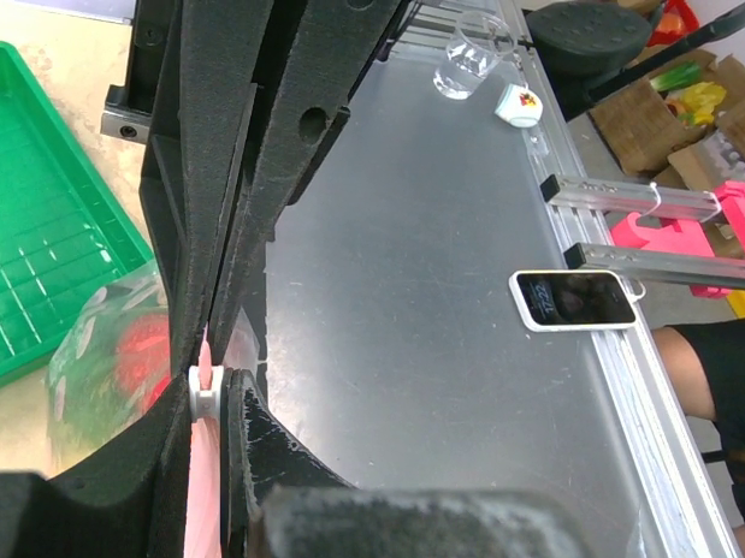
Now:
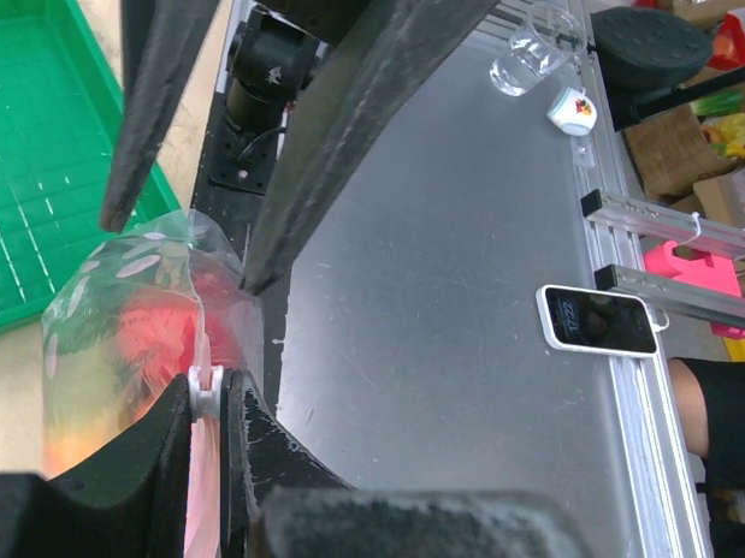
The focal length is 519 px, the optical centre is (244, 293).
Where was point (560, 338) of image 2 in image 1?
[538, 321]
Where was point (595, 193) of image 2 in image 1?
[551, 178]
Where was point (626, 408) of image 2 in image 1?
[615, 379]
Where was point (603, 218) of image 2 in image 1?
[564, 200]
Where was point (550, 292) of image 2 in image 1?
[522, 278]
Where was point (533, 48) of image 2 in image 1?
[470, 53]
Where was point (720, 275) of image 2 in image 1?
[690, 239]
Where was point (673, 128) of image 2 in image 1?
[637, 106]
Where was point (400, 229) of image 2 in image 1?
[366, 239]
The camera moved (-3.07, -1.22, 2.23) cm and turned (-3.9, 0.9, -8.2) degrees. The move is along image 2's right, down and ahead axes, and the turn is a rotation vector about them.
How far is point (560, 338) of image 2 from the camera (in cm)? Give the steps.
In image 1: (538, 321)
Lens distortion: small
With the camera's turn undone = (538, 321) rotated by (3.9, -0.9, 8.2) degrees = (522, 326)
Shift in x = 522 − 560 = -38 px
Pixels from centre = 522 − 244 = 278 px
Depth = (focal length × move right − pixels from centre × move ahead) ÷ shift = (519 × (-3.07) − 278 × 2.23) ÷ (-38) = (-1593.33 − 619.94) ÷ (-38) = -2213.27 ÷ (-38) = 58.2 cm
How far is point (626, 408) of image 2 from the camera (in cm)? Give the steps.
In image 1: (615, 379)
Lens distortion: small
With the camera's turn undone = (615, 379) rotated by (3.9, -0.9, 8.2) degrees = (585, 393)
Shift in x = 585 − 626 = -41 px
Pixels from centre = 585 − 244 = 341 px
Depth = (focal length × move right − pixels from centre × move ahead) ÷ shift = (519 × (-3.07) − 341 × 2.23) ÷ (-41) = (-1593.33 − 760.43) ÷ (-41) = -2353.76 ÷ (-41) = 57.4 cm
